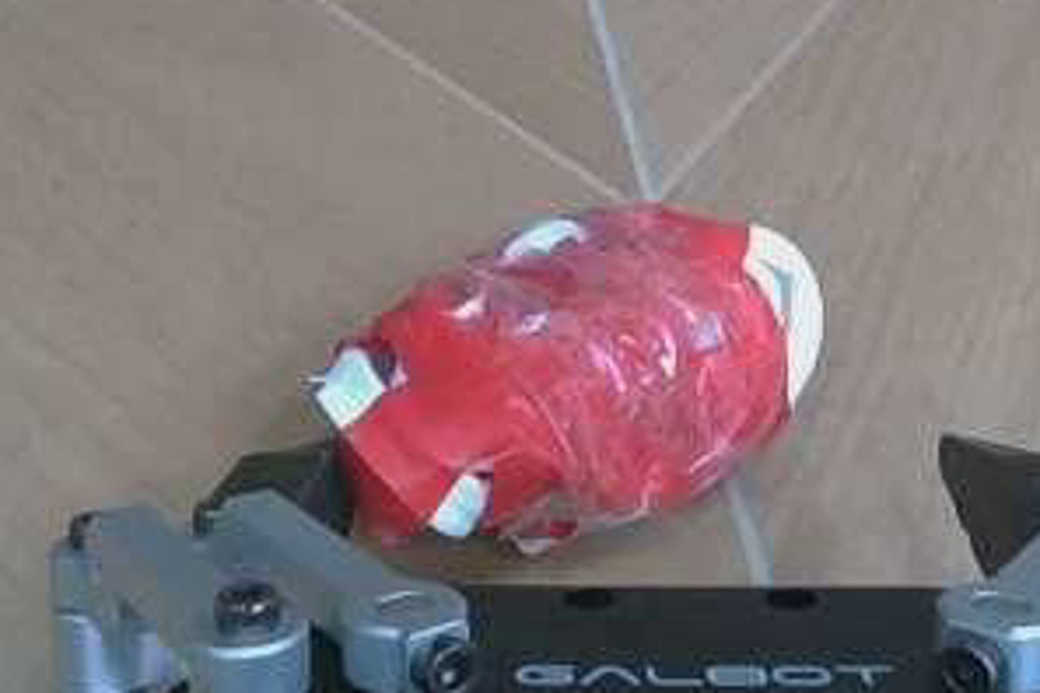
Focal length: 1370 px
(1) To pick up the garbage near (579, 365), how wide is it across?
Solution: About 4.7 centimetres, judging by the image.
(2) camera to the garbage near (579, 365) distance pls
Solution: Close to 19.3 centimetres.
